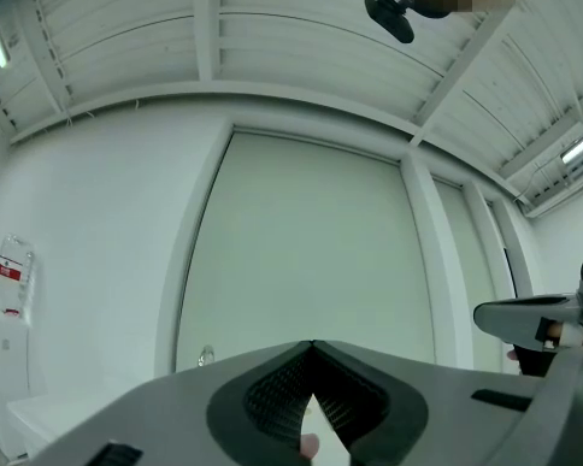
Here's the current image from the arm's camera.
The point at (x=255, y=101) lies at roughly 1347 millimetres from the camera.
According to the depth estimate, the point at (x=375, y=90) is 1241 millimetres from the camera.
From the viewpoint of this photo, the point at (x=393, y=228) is 1193 millimetres away.
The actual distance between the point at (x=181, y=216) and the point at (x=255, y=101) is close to 1130 millimetres.
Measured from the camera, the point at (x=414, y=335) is 855 millimetres away.
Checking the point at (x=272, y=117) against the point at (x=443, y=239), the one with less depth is the point at (x=443, y=239).
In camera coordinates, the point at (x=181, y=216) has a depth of 844 millimetres.
